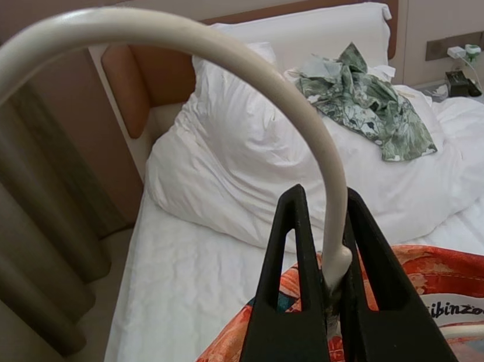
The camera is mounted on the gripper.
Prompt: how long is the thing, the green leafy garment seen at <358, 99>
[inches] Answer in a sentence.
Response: End to end, the green leafy garment seen at <358, 99> spans about 15.2 in.

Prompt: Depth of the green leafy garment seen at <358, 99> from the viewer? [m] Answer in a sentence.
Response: The green leafy garment seen at <358, 99> sits 0.956 m from the camera.

